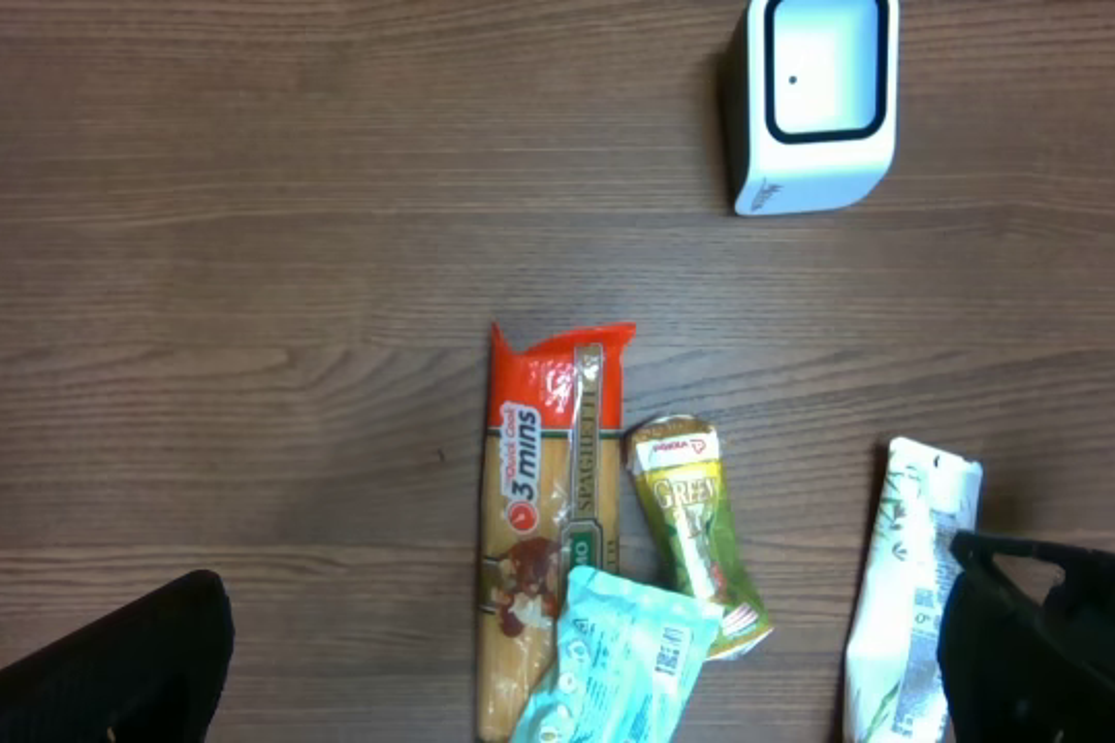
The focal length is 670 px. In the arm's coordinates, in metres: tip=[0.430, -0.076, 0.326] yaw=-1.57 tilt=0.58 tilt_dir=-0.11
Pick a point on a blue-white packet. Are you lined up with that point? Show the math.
Blue-white packet: pixel (636, 630)
Going straight down, the gripper lands at: (530, 493)
Error right in the image ≈ 0.057 m
Error up in the image ≈ -0.069 m
Image right, in the arm's axes = (cos(yaw), sin(yaw)) = (cos(-1.57), sin(-1.57)) = (0.001, -1.000)
Image up, in the arm's axes = (-sin(yaw), cos(yaw)) = (1.000, 0.001)
Move = error right · image right + error up · image up = 0.057 · (0.001, -1.000) + (-0.069) · (1.000, 0.001) = (-0.069, -0.057) m
New position = tip + move = (0.430, -0.076) + (-0.069, -0.057) = (0.361, -0.133) m
Distance to move = √((-0.069)² + (-0.057)²) = 0.089 m
Lined up (within 0.02 m)? 0.089 ≥ 0.02, so no
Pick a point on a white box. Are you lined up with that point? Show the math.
White box: pixel (810, 54)
Going straight down, the gripper lands at: (530, 493)
Error right in the image ≈ 0.153 m
Error up in the image ≈ 0.251 m
Image right, in the arm's axes = (cos(yaw), sin(yaw)) = (cos(-1.57), sin(-1.57)) = (0.001, -1.000)
Image up, in the arm's axes = (-sin(yaw), cos(yaw)) = (1.000, 0.001)
Move = error right · image right + error up · image up = 0.153 · (0.001, -1.000) + 0.251 · (1.000, 0.001) = (0.251, -0.153) m
New position = tip + move = (0.430, -0.076) + (0.251, -0.153) = (0.681, -0.229) m
Distance to move = √(0.251² + (-0.153)²) = 0.294 m
Lined up (within 0.02 m)? 0.294 ≥ 0.02, so no
